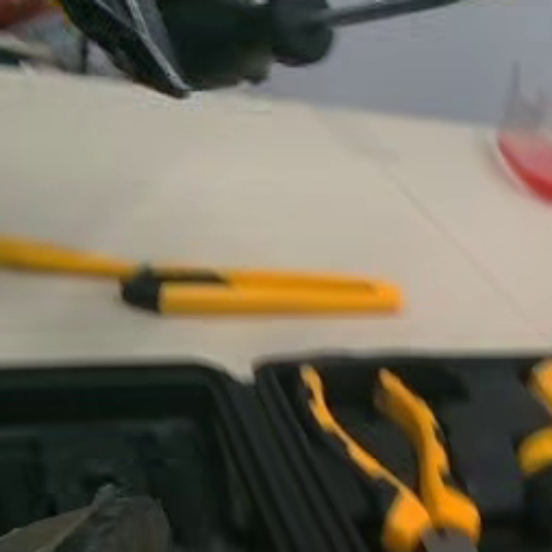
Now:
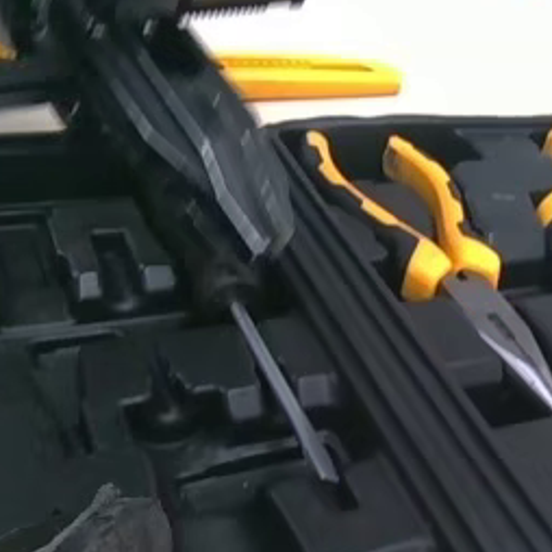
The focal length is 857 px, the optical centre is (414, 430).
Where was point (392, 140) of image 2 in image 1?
[382, 375]
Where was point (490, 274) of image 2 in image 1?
[468, 530]
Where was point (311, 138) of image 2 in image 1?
[305, 372]
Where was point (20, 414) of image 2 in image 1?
out of view
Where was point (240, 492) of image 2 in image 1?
out of view
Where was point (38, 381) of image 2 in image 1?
out of view
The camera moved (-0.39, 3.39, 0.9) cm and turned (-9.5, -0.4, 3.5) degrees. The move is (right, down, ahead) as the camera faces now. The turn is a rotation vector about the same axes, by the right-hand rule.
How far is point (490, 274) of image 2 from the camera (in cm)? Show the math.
In image 1: (468, 530)
Lens distortion: small
Corrected for the turn = (468, 530) rotated by (9.5, 0.4, -3.5) degrees = (475, 384)
Parallax in y = 384 - 274 = 110 px
Pixels from centre = 384 - 430 = -46 px
Depth = (focal length * move down - pixels from centre * move ahead) / parallax = (857 * 3.39 - (-46) * 0.9) / 110 = (2905.23 - (-41.4)) / 110 = 2946.63 / 110 = 26.8 cm
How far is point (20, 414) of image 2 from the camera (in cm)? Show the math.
In image 1: out of view, so can't triangulate
Depth by eye ~ 19.6 cm
